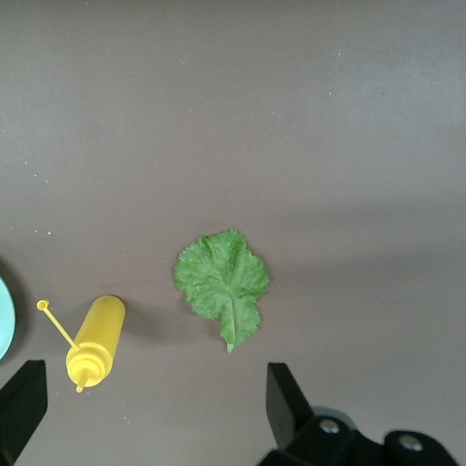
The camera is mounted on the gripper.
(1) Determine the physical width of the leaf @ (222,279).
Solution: Roughly 4.4 inches.
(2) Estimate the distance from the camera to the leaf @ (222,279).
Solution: Roughly 19.7 inches.
